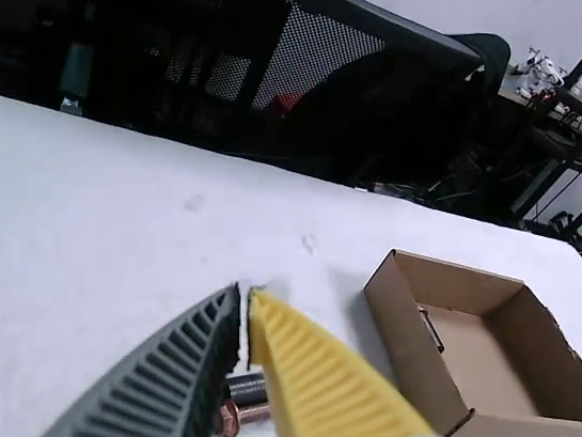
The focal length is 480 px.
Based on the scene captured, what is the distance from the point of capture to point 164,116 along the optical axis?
2.102 ft

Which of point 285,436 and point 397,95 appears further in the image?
point 397,95

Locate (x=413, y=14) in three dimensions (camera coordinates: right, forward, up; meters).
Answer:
(0.585, 2.330, 0.973)

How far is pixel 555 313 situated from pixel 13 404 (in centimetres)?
51.7

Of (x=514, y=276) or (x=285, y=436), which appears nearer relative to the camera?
(x=285, y=436)

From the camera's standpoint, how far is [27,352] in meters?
0.251

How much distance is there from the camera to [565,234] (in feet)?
8.821

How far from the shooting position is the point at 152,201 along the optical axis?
15.43 inches

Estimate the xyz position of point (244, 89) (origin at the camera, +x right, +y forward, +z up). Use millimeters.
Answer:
(-61, 628, 169)

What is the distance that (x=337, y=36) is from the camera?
0.587 meters

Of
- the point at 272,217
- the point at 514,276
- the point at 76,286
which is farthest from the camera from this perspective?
the point at 514,276

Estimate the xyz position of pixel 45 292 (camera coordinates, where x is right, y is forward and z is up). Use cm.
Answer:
(-14.6, 28.3, -4.4)

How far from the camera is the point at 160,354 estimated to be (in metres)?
0.099

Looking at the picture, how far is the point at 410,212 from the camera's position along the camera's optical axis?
0.574 metres

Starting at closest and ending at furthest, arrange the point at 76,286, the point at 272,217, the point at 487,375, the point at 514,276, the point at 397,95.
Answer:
1. the point at 76,286
2. the point at 487,375
3. the point at 272,217
4. the point at 514,276
5. the point at 397,95

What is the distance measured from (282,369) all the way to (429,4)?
8.295 feet

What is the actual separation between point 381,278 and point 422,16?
2.265 m

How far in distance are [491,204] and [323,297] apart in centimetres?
238.8

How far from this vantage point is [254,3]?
1.820 ft

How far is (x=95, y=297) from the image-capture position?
29.6cm

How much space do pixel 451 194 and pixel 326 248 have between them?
2315 mm

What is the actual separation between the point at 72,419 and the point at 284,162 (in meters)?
0.655

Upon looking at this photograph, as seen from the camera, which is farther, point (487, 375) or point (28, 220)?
point (487, 375)
